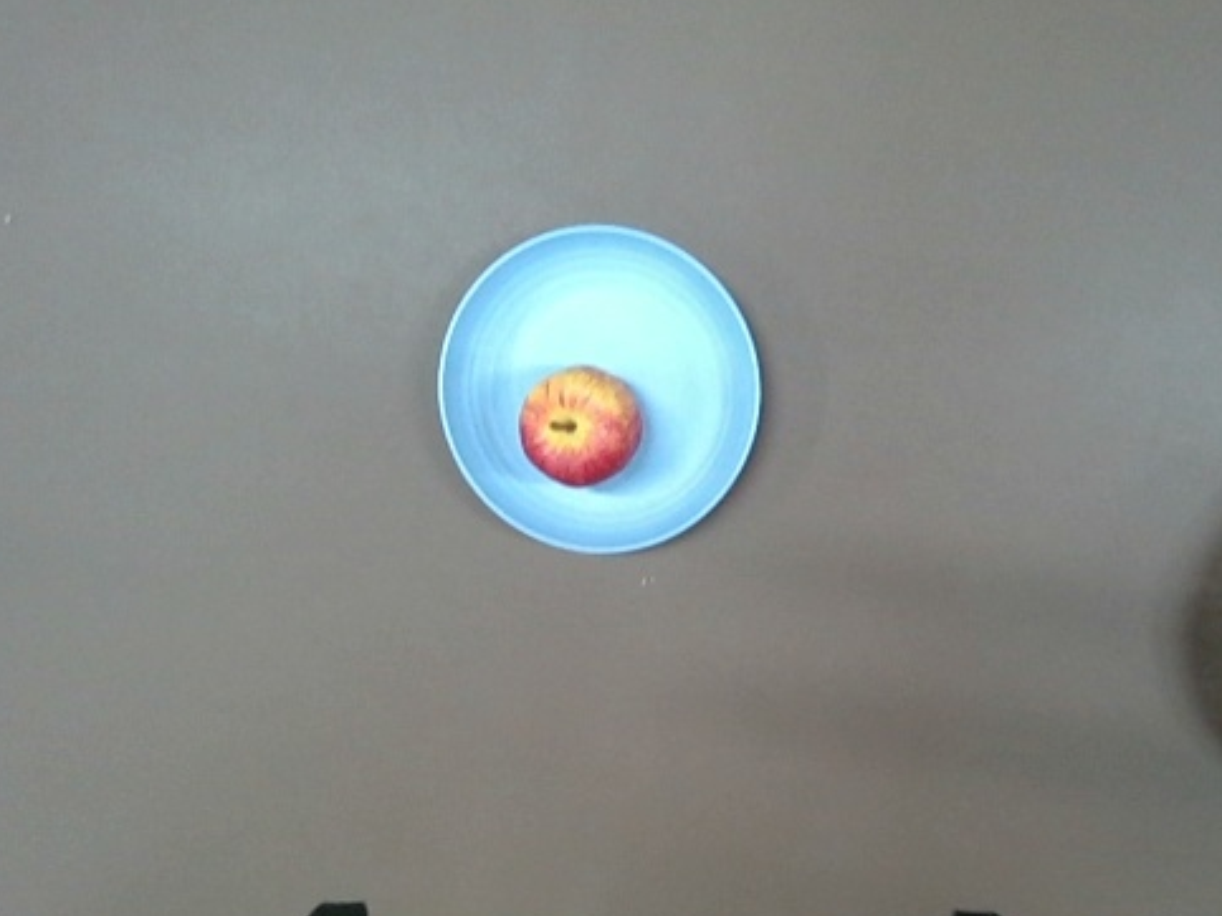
1. Shooting from very close at one fixed distance, which of the apple or the blue plate near column 605, row 297 would need fewer photos stitched together to cover all of it?
The apple
2. If you could just squeeze the blue plate near column 605, row 297 through an opening, would the apple make it through that same opening?
Yes
